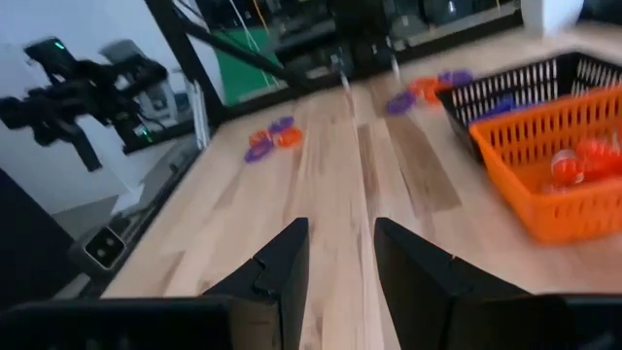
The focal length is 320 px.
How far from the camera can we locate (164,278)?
348mm

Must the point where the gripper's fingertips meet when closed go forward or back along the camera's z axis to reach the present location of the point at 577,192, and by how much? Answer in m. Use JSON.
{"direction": "forward", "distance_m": 0.081}

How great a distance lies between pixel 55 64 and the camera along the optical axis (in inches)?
23.14

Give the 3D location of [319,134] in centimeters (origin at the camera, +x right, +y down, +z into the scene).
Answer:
(0.7, -6.7, 51.3)

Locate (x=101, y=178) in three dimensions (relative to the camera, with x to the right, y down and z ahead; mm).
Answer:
(-1291, 13, 1898)

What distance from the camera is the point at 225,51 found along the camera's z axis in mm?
682

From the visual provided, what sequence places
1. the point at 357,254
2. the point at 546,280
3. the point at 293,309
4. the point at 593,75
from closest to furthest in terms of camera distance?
the point at 293,309, the point at 546,280, the point at 357,254, the point at 593,75

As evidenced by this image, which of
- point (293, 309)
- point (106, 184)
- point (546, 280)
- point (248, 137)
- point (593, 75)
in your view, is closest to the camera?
point (293, 309)

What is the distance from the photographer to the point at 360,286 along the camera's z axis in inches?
10.02

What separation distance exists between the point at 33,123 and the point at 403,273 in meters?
0.756

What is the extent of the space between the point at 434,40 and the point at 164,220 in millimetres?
599

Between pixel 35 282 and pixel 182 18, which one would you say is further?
pixel 35 282

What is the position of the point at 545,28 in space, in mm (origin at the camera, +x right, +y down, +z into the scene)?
(389, -249, 528)

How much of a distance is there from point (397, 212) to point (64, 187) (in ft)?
7.321

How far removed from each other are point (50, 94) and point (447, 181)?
2.309 ft

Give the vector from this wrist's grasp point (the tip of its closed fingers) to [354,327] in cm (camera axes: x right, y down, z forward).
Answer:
(1.8, 9.0, 11.8)

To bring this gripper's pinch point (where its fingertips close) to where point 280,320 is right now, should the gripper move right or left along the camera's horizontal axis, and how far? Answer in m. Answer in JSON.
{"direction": "left", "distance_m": 0.017}

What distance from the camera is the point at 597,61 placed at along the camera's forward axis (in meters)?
0.309

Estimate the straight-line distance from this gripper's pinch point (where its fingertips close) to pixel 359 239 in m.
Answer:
0.194

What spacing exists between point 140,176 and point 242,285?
7.502ft

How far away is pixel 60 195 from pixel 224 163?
6.356 ft

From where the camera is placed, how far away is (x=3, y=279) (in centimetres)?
121.7

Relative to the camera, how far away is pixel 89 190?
1.920 metres

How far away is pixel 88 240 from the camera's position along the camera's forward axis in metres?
0.361

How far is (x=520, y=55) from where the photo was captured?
0.501 metres

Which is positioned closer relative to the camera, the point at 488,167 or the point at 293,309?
the point at 293,309

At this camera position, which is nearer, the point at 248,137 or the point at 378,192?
the point at 378,192
